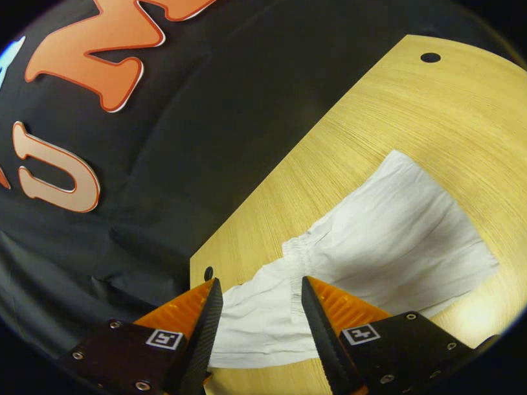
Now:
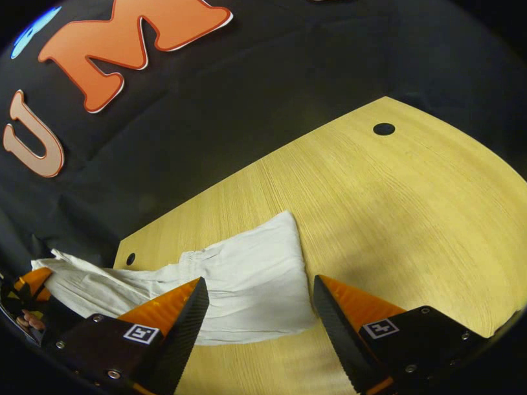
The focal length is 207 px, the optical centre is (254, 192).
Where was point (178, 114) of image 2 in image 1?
[220, 83]
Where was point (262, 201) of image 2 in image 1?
[351, 153]
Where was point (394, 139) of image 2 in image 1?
[446, 63]
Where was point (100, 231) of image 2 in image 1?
[164, 254]
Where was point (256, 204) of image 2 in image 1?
[349, 161]
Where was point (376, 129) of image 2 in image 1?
[423, 58]
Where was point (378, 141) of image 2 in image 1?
[433, 67]
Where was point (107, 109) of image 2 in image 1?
[132, 101]
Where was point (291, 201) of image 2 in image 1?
[387, 141]
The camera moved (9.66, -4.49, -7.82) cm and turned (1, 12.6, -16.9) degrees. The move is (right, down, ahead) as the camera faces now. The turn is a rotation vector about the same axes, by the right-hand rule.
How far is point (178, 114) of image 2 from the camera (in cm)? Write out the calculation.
Same point in image 1: (220, 83)
Lens distortion: too large to triangulate
Depth by eye ≈ 38.2 cm
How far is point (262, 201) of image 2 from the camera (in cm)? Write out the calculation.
Same point in image 1: (351, 153)
Lens distortion: too large to triangulate
Depth by eye ≈ 43.5 cm
